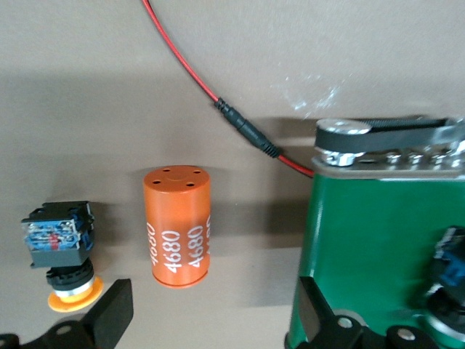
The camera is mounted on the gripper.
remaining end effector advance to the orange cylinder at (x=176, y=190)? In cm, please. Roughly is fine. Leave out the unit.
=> 2
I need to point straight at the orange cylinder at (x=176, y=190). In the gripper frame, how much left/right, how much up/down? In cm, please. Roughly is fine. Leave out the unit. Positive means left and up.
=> [+3, +5]
